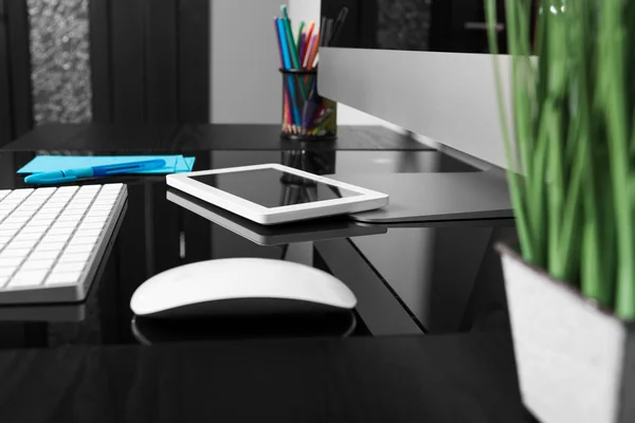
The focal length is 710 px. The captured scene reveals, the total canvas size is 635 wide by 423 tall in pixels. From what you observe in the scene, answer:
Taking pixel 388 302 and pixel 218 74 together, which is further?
pixel 218 74

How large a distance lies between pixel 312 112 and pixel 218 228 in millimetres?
681

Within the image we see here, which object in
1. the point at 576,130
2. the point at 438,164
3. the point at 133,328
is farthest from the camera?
the point at 438,164

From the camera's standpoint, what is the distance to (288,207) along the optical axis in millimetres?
610

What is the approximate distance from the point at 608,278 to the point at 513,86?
3.0 inches

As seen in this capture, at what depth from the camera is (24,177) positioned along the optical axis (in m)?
0.85

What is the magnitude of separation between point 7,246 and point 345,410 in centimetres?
29

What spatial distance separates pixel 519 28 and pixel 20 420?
24 cm

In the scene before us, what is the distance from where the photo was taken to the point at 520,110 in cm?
26

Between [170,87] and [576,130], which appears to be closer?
[576,130]

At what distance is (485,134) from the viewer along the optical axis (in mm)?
567

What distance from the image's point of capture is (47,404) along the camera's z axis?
296 mm

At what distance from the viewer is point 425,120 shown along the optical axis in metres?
0.69

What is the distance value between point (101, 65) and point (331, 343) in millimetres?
2286

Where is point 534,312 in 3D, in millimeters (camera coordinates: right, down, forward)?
(81, 38, 264)

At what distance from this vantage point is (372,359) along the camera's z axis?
350 millimetres

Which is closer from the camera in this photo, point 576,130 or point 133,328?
point 576,130

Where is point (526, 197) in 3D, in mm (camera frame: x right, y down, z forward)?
(81, -6, 275)

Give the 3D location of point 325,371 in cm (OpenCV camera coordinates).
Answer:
(0, 8, 33)

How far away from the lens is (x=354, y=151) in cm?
114

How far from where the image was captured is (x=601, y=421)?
0.23 m

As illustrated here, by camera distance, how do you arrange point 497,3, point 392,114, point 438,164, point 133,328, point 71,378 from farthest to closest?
point 438,164
point 392,114
point 497,3
point 133,328
point 71,378

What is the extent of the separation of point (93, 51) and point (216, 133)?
131 cm
